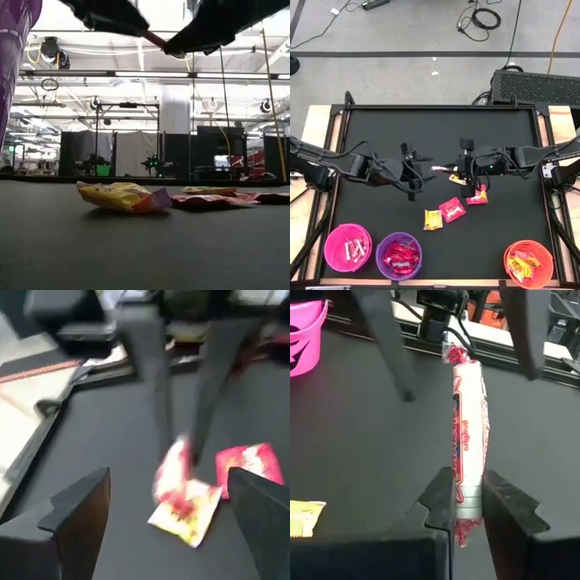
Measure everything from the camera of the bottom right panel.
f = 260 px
Euclidean the spot at pixel (378,518)–the pale pink-white candy packet at (467,428)	23.2 cm.
front-most of the pale pink-white candy packet at (467,428), the spot at pixel (296,348)	The pale pink-white candy packet at (467,428).
the spot at pixel (519,352) depth (from camera)	11.9 cm.
depth of the spot at pixel (378,518)	30.1 cm.
estimated depth of the spot at pixel (545,502)	36.4 cm.
the spot at pixel (380,456) distance from viewpoint	35.5 cm.
the spot at pixel (346,483) distance from viewpoint	31.9 cm.
